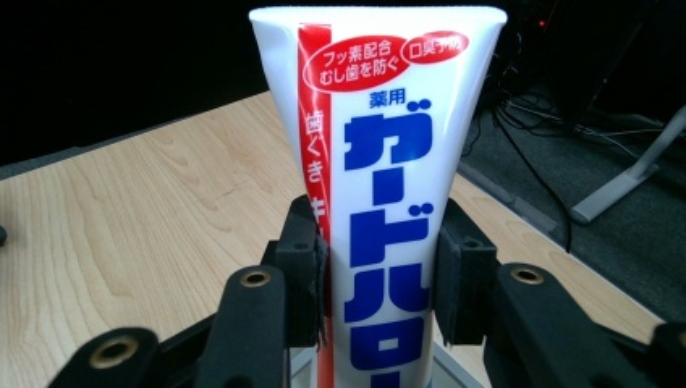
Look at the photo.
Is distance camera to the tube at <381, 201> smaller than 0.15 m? yes
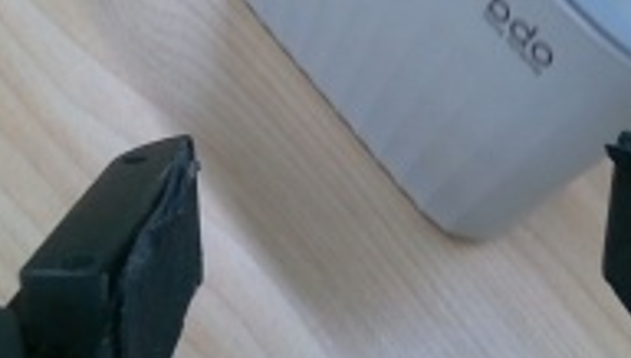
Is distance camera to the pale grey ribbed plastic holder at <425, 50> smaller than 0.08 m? no
